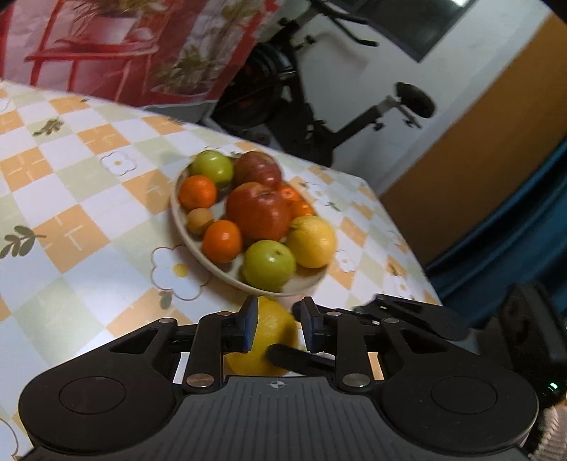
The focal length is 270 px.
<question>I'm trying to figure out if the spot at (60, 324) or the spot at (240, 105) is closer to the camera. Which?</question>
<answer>spot at (60, 324)</answer>
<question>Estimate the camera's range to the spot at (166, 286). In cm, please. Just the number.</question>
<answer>20.4</answer>
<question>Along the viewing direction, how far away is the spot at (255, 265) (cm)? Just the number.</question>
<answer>22.8</answer>
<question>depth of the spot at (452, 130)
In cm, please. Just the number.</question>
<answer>66.5</answer>
